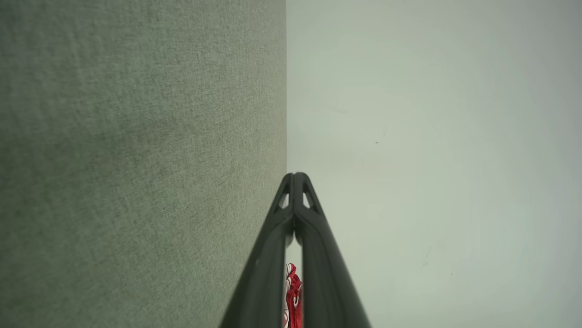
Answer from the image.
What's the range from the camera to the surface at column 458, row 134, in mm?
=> Roughly 380 millimeters from the viewpoint.
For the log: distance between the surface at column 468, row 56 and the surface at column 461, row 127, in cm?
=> Somewhere around 11.6 centimeters.
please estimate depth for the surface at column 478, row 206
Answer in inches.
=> 16.3 inches.
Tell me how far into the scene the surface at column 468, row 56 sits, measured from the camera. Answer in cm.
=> Roughly 34.5 centimeters.
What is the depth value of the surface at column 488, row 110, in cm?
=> Depth: 35.6 centimeters.
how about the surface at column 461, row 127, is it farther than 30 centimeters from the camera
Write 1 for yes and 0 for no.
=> 1
